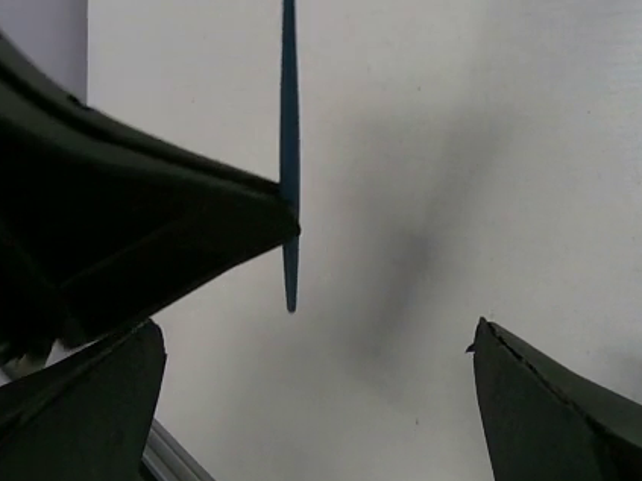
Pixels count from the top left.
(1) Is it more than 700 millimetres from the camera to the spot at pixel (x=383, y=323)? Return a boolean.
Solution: False
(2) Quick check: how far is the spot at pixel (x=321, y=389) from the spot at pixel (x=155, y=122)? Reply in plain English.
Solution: ~319 millimetres
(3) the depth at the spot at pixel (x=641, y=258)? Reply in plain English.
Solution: The spot at pixel (x=641, y=258) sits about 198 millimetres away.
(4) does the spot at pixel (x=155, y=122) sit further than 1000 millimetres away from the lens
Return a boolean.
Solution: False
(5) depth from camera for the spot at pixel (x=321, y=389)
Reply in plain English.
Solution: Roughly 349 millimetres.
